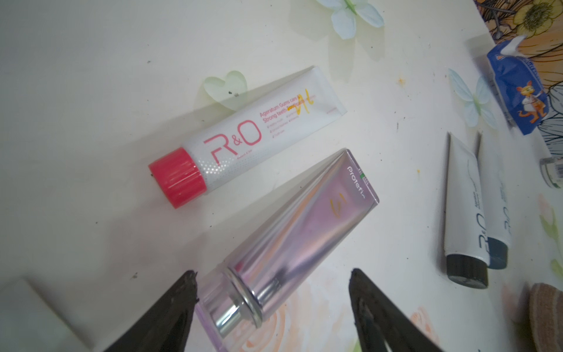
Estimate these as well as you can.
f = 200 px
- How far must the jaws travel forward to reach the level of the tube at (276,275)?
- The tube at (276,275): 20 millimetres.
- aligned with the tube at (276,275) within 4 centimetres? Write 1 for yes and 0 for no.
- 1
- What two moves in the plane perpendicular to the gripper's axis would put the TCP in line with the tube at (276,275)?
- The gripper should go 1 millimetre to the left and 21 millimetres down.
